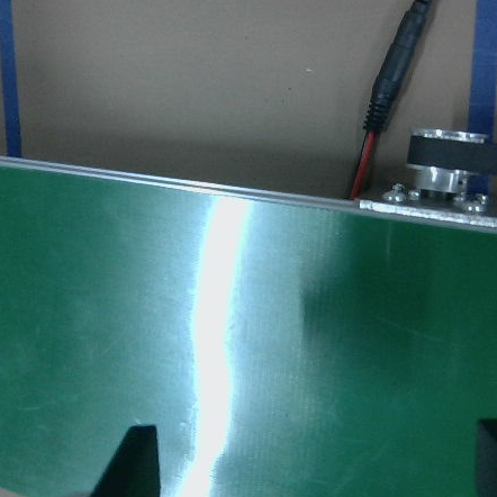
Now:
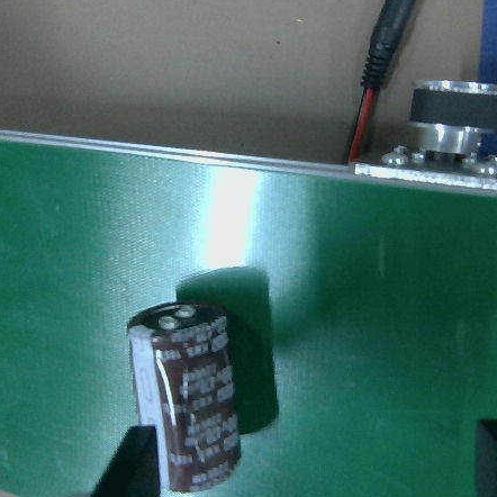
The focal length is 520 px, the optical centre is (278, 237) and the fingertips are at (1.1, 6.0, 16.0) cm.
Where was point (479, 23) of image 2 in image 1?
[469, 77]
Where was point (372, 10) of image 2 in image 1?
[374, 64]
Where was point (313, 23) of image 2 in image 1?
[321, 73]
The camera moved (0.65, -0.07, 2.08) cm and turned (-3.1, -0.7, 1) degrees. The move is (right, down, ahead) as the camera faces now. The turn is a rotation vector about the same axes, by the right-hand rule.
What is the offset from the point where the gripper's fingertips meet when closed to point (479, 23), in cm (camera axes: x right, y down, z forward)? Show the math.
Same point in image 1: (469, 77)
Lens distortion: small, but the shift is too small to rely on once the turn is undone
Depth by eye ≈ 18.7 cm
Right of the camera = (x − centre x) × depth ÷ focal length = (479 − 278) × 18.7 ÷ 520 = 7.2 cm
Down from the camera = (y − centre y) × depth ÷ focal length = (23 − 237) × 18.7 ÷ 520 = -7.7 cm
Offset = (right, down, depth) − fingertips = (7.2, -7.7, 18.7) − (1.1, 6.0, 16.0) = (6.1, -13.7, 2.7) cm
Between the fingers? no
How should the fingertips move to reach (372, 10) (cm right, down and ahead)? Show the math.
Same point in image 1: (374, 64)
Lens distortion: small
With the camera's turn undone = (374, 64) rotated by (3.1, 0.7, -1) degrees = (379, 30)
Disparity in y = 30 − 10 = 20 px
Pixels from centre = 30 − 237 = -207 px
Depth = (focal length × move down − pixels from centre × move ahead) ÷ disparity = (520 × (-0.07) − (-207) × 2.08) ÷ 20 = (-36.4 − (-430.56)) ÷ 20 = 394.16 ÷ 20 = 19.7 cm
Right of the camera = (x − centre x) × depth ÷ focal length = (372 − 278) × 19.7 ÷ 520 = 3.6 cm
Down from the camera = (y − centre y) × depth ÷ focal length = (10 − 237) × 19.7 ÷ 520 = -8.6 cm
Offset = (right, down, depth) − fingertips = (3.6, -8.6, 19.7) − (1.1, 6.0, 16.0) = (2.5, -14.6, 3.7) cm
Between the fingers? no
